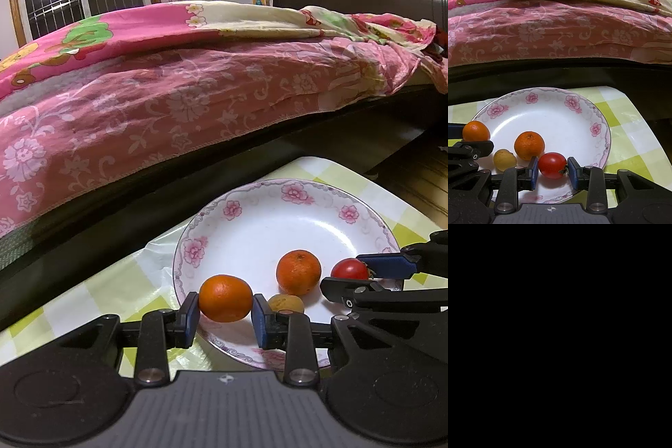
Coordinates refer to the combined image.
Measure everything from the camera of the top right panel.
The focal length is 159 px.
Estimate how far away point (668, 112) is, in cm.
34.7
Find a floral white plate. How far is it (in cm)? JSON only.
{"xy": [568, 118], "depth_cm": 22.4}
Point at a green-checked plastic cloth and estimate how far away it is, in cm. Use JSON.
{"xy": [625, 133], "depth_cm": 20.7}
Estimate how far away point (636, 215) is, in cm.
4.4
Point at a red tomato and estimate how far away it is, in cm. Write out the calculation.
Position in the image: (551, 164)
Edge pixels: (550, 178), (554, 152)
Span in the image = √((554 - 550)² + (178 - 152)²) = 26 px
Physical span ≈ 2.5 cm
Distance from the camera = focal length × physical span / span in the image = 159 × 2.5 / 26 = 15.3 cm
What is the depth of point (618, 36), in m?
0.24
